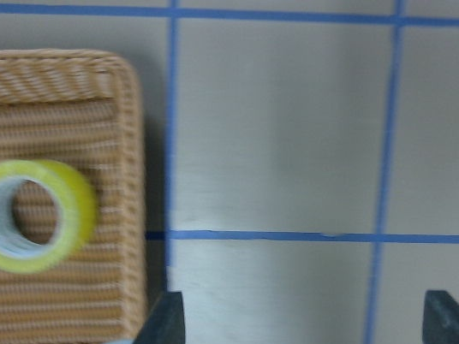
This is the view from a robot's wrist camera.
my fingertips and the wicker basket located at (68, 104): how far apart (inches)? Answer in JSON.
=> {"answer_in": 14}
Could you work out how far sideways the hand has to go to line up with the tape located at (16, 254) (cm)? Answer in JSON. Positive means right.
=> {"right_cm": -27}
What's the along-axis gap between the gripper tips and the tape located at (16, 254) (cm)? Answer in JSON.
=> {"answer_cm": 22}
